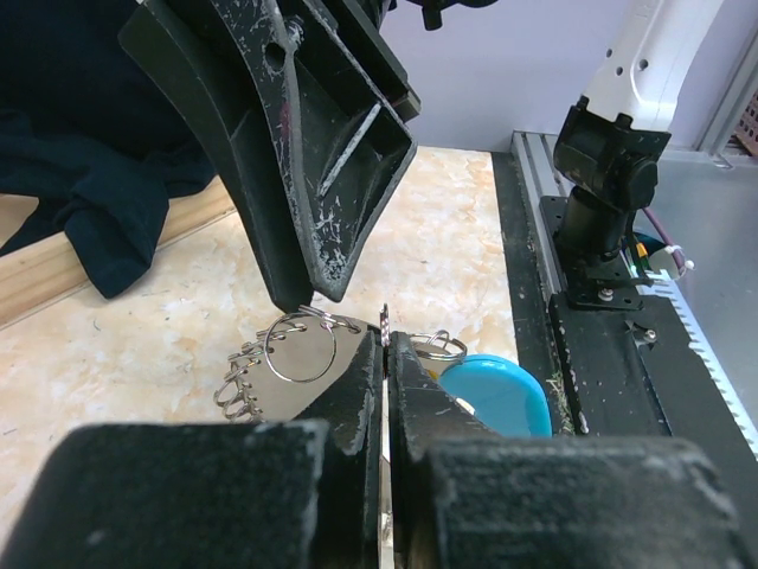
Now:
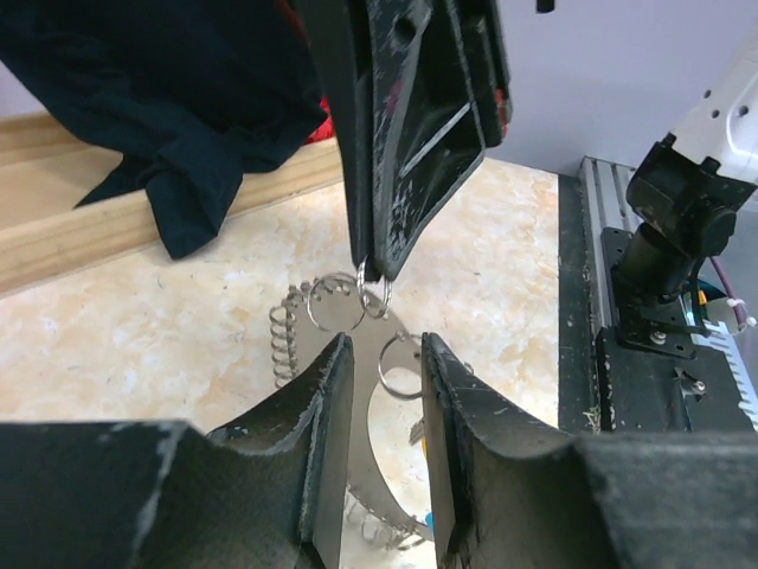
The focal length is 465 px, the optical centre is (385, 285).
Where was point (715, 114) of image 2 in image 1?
[620, 71]
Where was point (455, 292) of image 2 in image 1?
[404, 283]
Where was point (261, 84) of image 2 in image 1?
[171, 104]
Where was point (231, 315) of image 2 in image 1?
[177, 346]
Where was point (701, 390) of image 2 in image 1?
[653, 338]
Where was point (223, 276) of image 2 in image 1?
[163, 307]
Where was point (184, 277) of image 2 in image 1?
[121, 315]
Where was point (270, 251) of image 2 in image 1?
[210, 274]
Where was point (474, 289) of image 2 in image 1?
[423, 278]
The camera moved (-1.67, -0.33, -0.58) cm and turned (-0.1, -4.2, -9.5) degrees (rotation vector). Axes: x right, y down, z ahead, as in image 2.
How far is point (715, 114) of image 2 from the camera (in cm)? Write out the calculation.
In image 1: (620, 71)
Lens distortion: small
Corrected for the turn = (620, 71) rotated by (0.1, 4.2, 9.5) degrees = (699, 107)
Disparity in x = 699 - 715 = -16 px
Pixels from centre = 699 - 385 = 314 px
Depth = (focal length * move right - pixels from centre * move ahead) / disparity = (465 * (-1.67) - 314 * (-0.58)) / (-16) = (-776.55 - (-182.12)) / (-16) = -594.43 / (-16) = 37.2 cm
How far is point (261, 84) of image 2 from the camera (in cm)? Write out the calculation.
In image 1: (171, 104)
Lens distortion: small
Corrected for the turn = (171, 104) rotated by (0.1, 4.2, 9.5) degrees = (242, 79)
Disparity in x = 242 - 261 = -19 px
Pixels from centre = 242 - 385 = -143 px
Depth = (focal length * move right - pixels from centre * move ahead) / disparity = (465 * (-1.67) - (-143) * (-0.58)) / (-19) = (-776.55 - 82.94) / (-19) = -859.49 / (-19) = 45.2 cm
